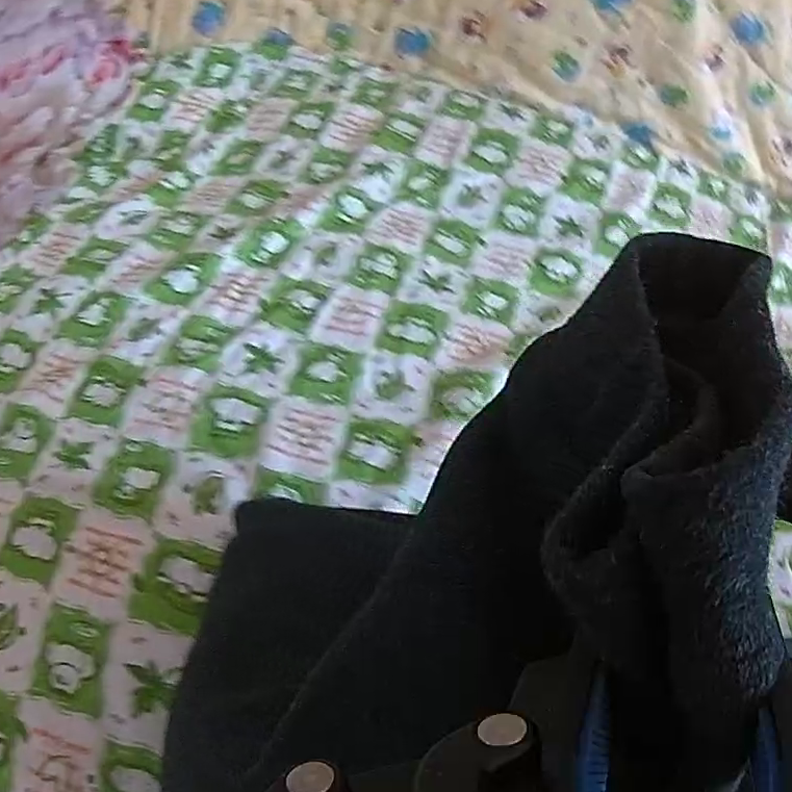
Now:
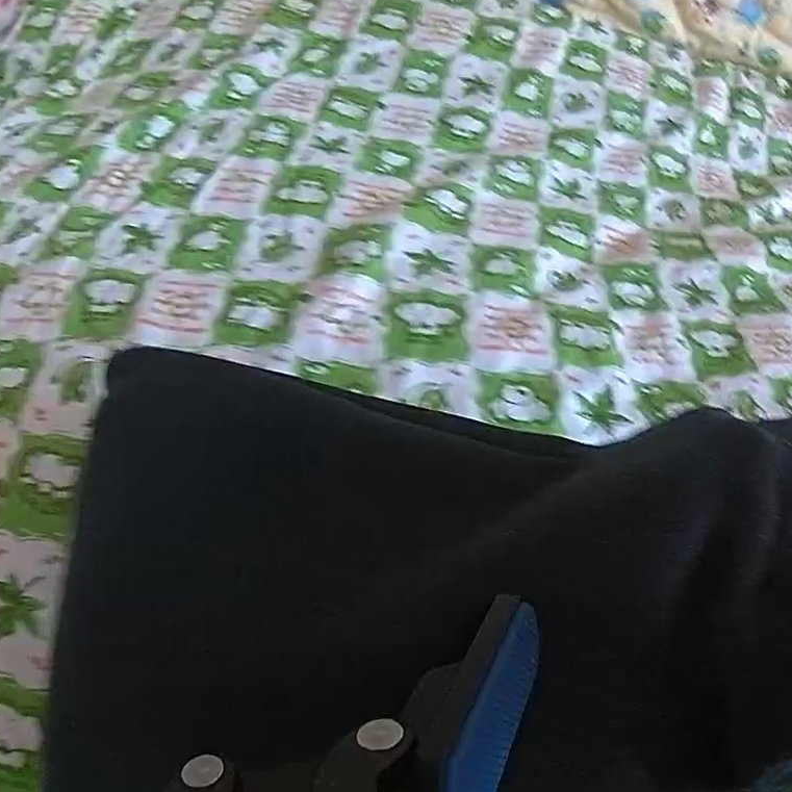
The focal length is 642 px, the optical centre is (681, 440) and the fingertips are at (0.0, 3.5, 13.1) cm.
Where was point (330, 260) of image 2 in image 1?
[438, 405]
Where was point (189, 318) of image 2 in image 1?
[313, 449]
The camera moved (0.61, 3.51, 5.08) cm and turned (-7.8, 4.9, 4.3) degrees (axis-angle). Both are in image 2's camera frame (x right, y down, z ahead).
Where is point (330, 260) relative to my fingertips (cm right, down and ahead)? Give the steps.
In image 1: (438, 405)
Lens distortion: too large to triangulate
Estimated depth: about 27.7 cm
Right of the camera: about -17.5 cm
Down from the camera: about -9.0 cm
From the fingertips = (right, down, depth) - fingertips = (-17.5, -9.0, 27.7) - (0.0, 3.5, 13.1) = (-17.5, -12.5, 14.6) cm
Between the fingers? no
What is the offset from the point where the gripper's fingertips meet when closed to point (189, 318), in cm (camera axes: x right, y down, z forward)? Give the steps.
In image 1: (313, 449)
Lens distortion: too large to triangulate
Estimated depth: about 21.8 cm
Right of the camera: about -21.7 cm
Down from the camera: about -5.4 cm
From the fingertips = (right, down, depth) - fingertips = (-21.7, -5.4, 21.8) - (0.0, 3.5, 13.1) = (-21.7, -8.9, 8.7) cm
Between the fingers? no
